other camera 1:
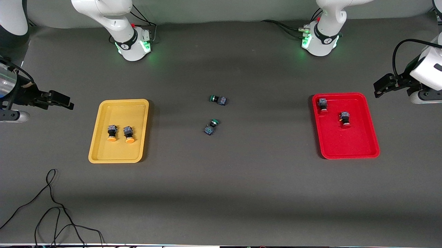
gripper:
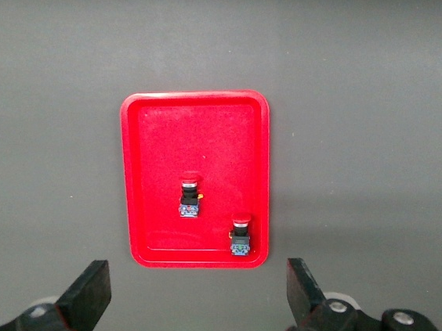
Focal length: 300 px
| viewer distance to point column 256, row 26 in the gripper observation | 0.532 meters |
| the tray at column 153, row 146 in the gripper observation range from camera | 0.576 meters |
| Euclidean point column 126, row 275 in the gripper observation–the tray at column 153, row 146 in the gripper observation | 0.279 meters |
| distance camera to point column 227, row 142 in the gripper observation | 0.568 meters |
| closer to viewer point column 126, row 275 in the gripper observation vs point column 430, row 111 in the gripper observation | point column 430, row 111 in the gripper observation |
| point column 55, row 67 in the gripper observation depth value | 0.561 meters |
